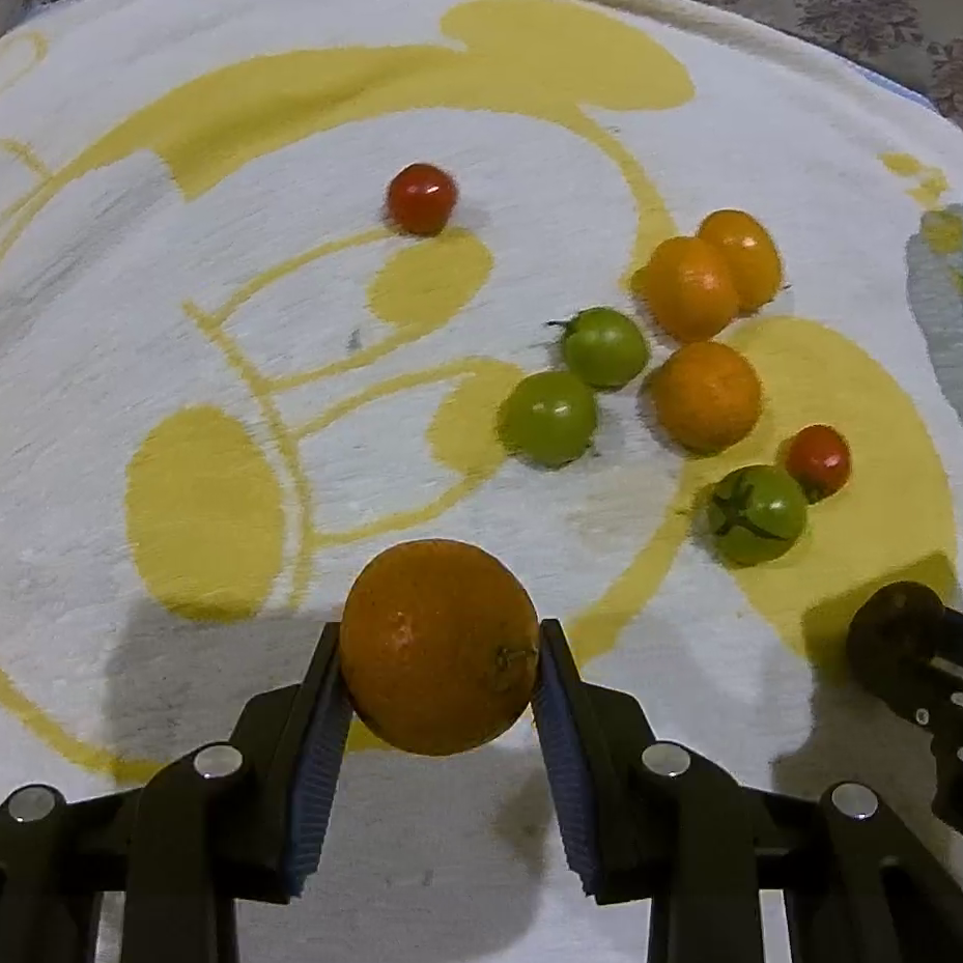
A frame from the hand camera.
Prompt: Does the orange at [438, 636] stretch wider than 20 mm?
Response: yes

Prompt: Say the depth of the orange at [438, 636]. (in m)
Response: approx. 0.098 m

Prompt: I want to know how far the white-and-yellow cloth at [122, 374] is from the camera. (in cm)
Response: approx. 21.0 cm

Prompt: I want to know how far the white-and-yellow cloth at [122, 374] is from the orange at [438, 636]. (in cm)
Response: approx. 17.2 cm

